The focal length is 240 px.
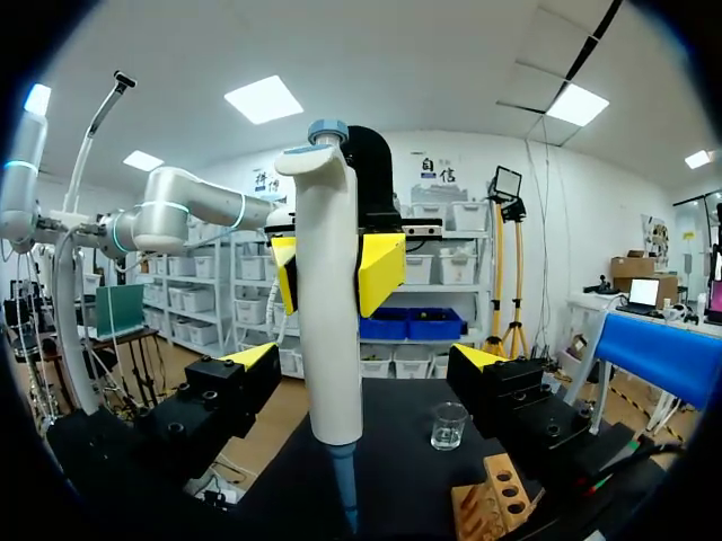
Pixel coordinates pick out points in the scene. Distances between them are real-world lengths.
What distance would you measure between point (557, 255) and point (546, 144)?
135.9cm

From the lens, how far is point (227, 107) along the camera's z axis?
166.6cm

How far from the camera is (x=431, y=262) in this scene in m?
1.976

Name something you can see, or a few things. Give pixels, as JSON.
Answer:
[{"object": "pipette", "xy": [328, 304]}, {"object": "beaker", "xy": [449, 425]}, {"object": "rack", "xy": [498, 506]}]

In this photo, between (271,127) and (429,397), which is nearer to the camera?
(429,397)

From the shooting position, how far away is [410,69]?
1.384m

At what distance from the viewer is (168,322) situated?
2.346 meters

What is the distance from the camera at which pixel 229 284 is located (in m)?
2.394

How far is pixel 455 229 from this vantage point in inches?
72.63

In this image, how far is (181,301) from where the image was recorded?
7.442 ft

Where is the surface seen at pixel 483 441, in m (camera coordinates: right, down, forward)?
(0.230, 0.348, 0.327)

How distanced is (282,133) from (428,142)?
1656mm

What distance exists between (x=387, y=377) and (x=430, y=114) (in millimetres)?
2495

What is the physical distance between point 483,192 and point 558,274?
1.294m

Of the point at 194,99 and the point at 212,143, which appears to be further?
the point at 212,143

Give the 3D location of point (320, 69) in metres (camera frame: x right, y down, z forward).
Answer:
(-0.356, -1.537, 1.390)

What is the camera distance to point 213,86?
4.270 ft

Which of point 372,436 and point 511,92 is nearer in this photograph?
point 372,436
